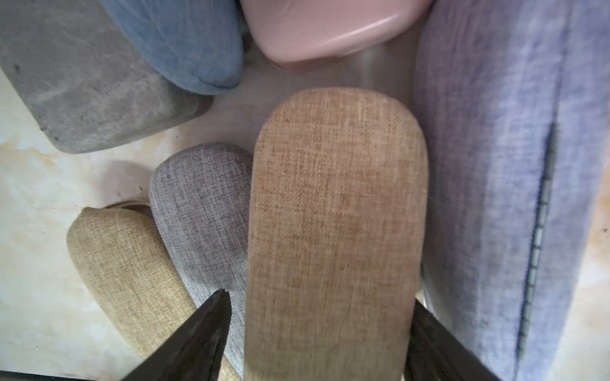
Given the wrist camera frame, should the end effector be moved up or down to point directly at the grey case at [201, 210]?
up
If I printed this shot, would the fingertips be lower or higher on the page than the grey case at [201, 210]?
lower
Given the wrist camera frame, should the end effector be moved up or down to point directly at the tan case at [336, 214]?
up
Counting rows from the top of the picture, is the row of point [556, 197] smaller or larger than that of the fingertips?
smaller
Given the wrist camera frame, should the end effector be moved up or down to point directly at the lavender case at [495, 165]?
up
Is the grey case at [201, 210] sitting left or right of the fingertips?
left
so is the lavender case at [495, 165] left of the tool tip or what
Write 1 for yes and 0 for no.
0
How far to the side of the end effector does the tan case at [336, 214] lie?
right 0.009 m
